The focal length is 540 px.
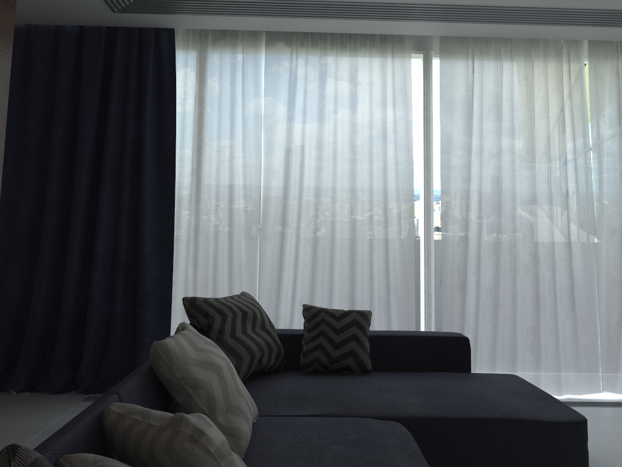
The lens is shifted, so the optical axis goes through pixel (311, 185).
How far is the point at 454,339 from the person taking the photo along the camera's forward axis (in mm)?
3151

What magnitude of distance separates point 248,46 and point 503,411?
2.91 metres

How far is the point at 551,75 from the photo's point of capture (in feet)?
13.1

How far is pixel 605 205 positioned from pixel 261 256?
2532 mm

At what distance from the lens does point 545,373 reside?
3757 mm

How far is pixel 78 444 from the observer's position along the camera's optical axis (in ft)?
3.84

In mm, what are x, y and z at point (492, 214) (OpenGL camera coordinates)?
(1299, -210, -3843)

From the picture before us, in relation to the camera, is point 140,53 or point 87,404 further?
point 140,53

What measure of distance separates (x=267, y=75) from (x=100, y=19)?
1.22 meters

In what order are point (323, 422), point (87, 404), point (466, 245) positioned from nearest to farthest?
point (323, 422)
point (87, 404)
point (466, 245)

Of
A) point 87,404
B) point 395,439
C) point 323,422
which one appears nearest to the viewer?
point 395,439

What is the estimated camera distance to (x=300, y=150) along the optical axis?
3.91 m

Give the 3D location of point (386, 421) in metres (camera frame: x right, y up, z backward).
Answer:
(0.31, -0.98, -2.24)

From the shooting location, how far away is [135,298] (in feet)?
12.3

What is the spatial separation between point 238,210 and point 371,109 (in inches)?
47.9

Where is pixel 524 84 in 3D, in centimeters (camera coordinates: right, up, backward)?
(157, 74, -394)

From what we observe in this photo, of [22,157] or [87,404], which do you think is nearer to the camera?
[87,404]

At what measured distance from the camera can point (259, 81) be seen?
3.95 m

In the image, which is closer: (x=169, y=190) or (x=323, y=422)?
(x=323, y=422)

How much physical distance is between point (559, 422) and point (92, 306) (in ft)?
9.43

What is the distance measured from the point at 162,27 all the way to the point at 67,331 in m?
2.21

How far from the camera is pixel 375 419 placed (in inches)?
89.6

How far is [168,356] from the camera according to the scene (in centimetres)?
175
